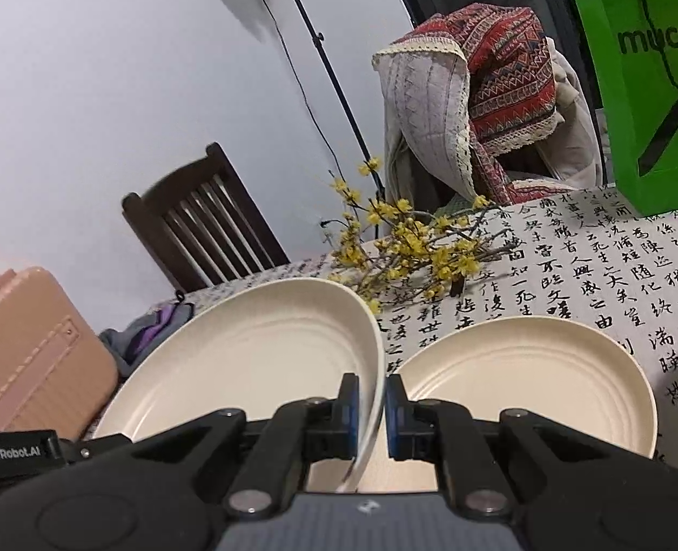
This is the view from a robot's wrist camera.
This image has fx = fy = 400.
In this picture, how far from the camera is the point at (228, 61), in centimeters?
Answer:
Roughly 133.7 centimeters.
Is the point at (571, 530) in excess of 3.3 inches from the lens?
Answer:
no
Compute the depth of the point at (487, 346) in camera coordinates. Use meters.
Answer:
Roughly 0.309 meters from the viewpoint.
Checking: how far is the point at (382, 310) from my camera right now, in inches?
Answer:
Looks like 17.7 inches.
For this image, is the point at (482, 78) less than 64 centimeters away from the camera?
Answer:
no
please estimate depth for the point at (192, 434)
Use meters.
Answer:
Somewhere near 0.083 meters.
